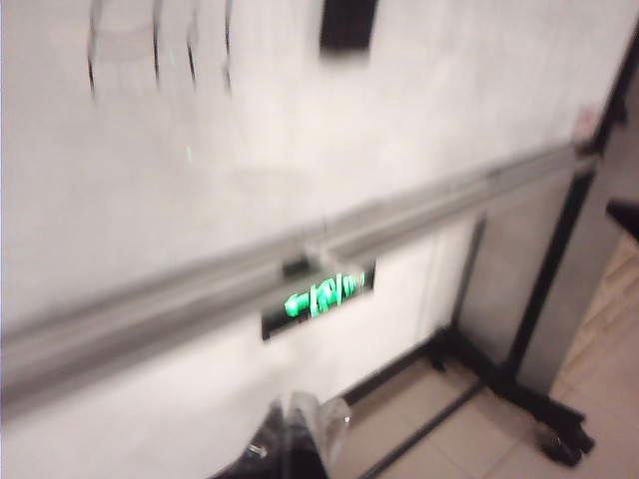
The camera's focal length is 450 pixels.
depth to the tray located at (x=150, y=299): 0.5 meters
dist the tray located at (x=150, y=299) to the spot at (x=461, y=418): 1.4 meters
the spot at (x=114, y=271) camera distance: 0.4 meters
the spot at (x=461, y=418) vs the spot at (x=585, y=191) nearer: The spot at (x=585, y=191)
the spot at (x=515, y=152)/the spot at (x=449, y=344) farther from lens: The spot at (x=449, y=344)
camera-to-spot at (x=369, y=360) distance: 1.5 meters
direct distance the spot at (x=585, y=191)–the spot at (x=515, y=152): 0.4 meters
